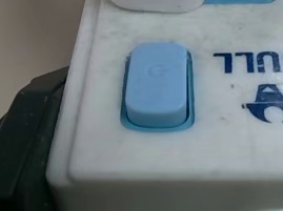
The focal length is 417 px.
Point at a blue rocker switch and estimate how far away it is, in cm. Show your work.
Location: (158, 84)
Edge pixels: (124, 85), (190, 85)
Span in the image = 190 - 124 = 66 px
Real span ≈ 1.2 cm
Distance from the camera = focal length · real span / span in the image = 417 · 1.2 / 66 = 7.6 cm
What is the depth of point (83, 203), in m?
0.07
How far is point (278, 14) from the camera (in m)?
0.09
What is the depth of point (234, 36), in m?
0.09
